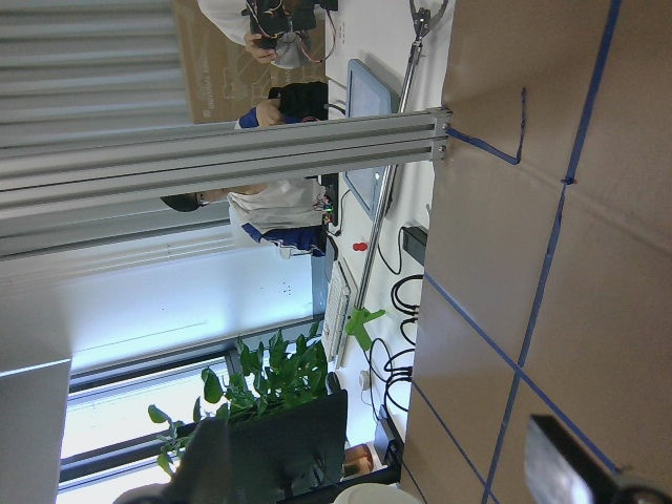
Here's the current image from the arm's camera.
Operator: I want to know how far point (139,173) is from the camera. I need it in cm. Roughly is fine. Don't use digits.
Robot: Fifty-three centimetres.
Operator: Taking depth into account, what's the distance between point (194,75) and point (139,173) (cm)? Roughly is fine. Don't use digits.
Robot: Two hundred forty-nine centimetres.
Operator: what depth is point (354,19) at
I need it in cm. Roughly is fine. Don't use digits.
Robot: One hundred four centimetres.
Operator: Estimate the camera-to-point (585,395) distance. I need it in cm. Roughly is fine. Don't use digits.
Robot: Fifty-one centimetres.
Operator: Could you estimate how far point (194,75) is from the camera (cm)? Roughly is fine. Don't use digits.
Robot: Two hundred seventy-six centimetres.
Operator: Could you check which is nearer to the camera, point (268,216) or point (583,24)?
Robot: Point (583,24).
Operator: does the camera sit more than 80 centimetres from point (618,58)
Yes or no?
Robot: No.
